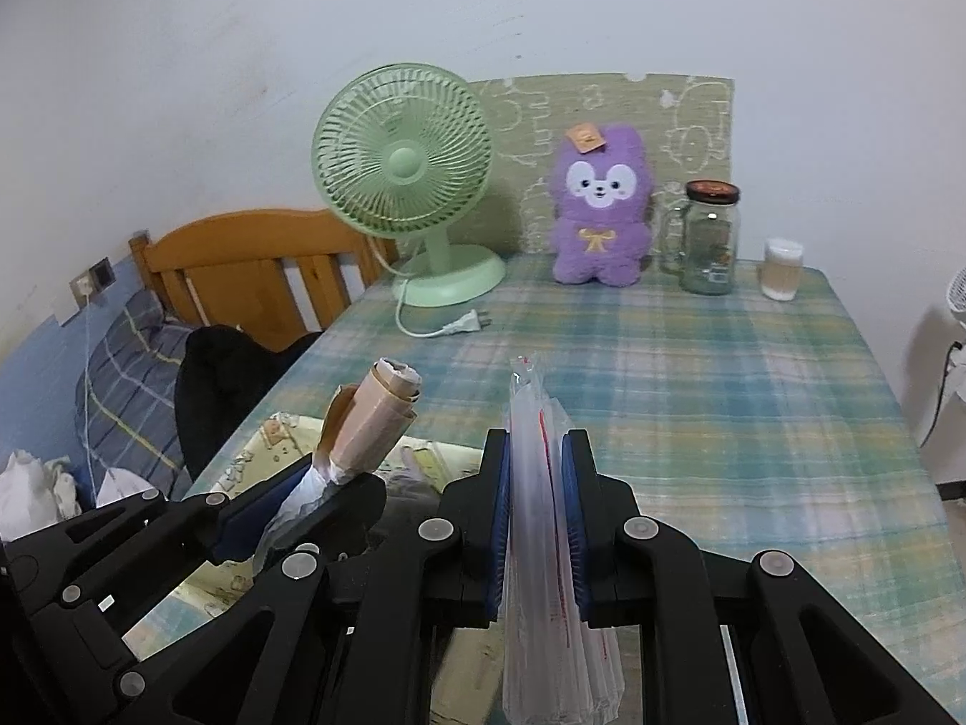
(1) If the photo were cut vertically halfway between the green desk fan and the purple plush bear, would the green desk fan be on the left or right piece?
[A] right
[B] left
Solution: B
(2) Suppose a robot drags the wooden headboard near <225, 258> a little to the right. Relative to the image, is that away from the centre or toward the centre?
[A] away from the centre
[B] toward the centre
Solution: B
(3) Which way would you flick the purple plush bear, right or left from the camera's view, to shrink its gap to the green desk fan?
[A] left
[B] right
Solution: A
